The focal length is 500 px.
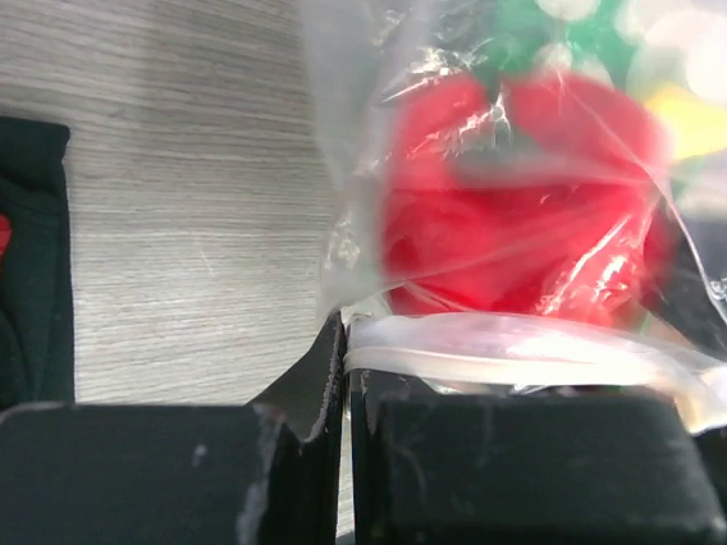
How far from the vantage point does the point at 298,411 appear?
80mm

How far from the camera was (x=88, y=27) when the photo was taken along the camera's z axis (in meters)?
0.186

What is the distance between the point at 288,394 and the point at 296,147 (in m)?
0.188

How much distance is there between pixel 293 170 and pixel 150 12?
9.4 centimetres

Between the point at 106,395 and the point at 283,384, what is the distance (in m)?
0.177

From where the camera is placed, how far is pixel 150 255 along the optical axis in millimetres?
225

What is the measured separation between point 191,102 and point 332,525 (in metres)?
0.200

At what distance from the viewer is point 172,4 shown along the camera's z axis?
0.201m

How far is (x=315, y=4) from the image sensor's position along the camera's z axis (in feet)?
0.779

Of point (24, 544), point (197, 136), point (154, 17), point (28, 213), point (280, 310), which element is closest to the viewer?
point (24, 544)

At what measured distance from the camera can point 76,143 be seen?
0.195 metres

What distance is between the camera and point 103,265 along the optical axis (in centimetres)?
21.5

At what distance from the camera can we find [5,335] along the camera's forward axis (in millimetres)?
182

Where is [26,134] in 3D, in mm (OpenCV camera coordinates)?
(-122, -50, 178)

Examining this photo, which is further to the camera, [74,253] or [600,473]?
[74,253]

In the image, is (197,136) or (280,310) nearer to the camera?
(197,136)

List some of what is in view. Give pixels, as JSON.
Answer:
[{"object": "red toy", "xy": [515, 196]}, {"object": "bag", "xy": [361, 145]}]

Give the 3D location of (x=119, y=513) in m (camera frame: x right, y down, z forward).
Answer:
(-0.014, 0.014, 0.030)
